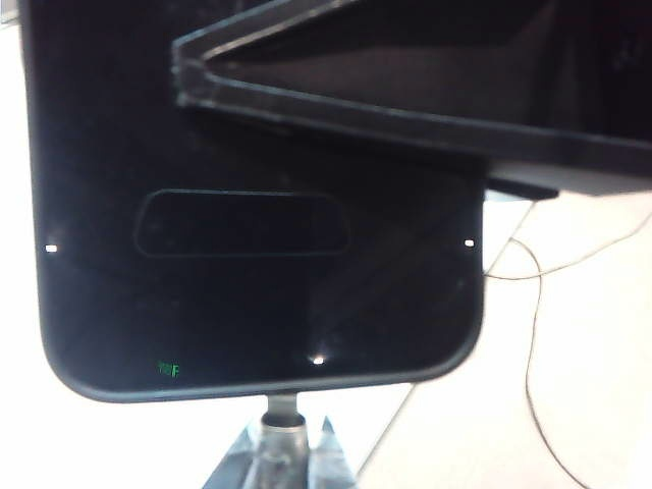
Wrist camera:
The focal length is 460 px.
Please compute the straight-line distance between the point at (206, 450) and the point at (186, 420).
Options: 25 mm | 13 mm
25 mm
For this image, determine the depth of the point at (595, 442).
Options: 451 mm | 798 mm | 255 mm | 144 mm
451 mm
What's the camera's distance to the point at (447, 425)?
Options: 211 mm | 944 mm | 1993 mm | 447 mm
447 mm
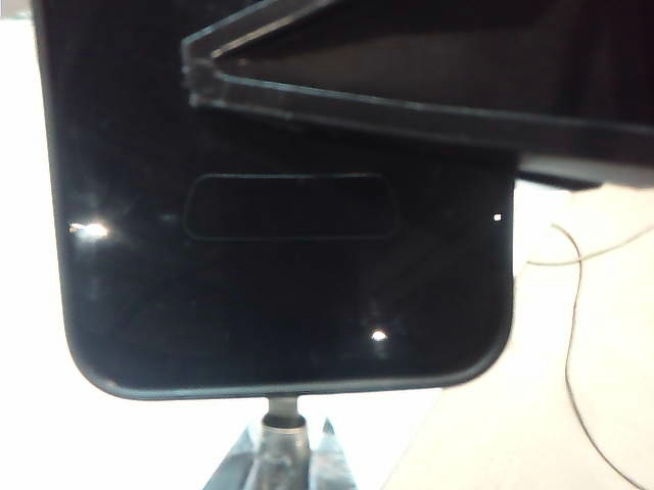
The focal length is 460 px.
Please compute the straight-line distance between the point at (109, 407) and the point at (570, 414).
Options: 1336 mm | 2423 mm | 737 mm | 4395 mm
1336 mm
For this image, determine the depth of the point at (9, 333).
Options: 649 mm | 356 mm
356 mm
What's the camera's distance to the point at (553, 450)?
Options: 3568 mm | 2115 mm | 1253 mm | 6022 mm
1253 mm
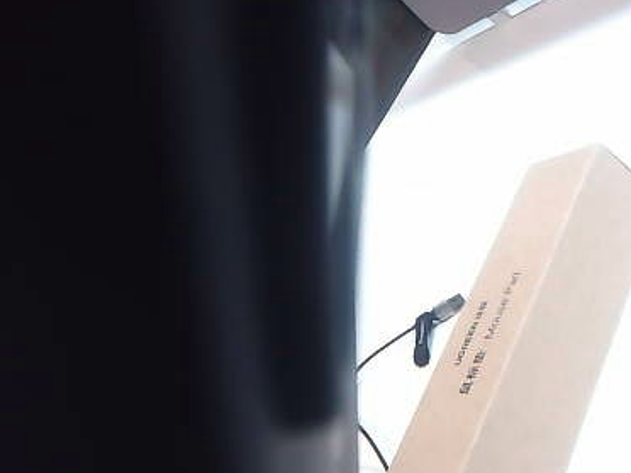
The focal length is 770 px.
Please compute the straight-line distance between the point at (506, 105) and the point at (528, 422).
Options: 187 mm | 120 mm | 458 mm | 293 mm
458 mm
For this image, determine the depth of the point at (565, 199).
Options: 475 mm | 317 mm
475 mm
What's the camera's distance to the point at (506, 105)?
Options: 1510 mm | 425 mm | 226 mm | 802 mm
802 mm
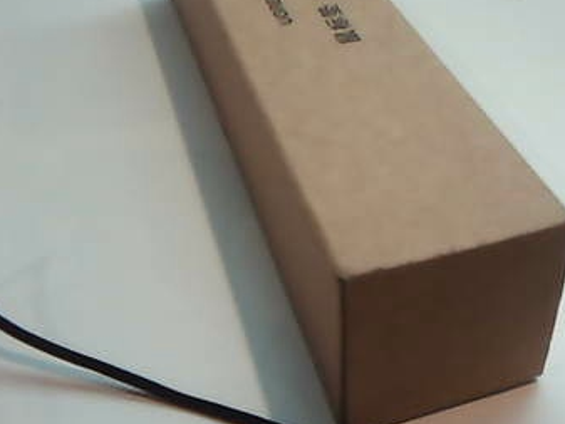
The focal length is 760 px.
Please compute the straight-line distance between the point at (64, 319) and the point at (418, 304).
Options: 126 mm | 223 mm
126 mm
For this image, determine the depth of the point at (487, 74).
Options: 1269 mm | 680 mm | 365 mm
365 mm
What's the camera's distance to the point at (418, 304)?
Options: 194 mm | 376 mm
194 mm
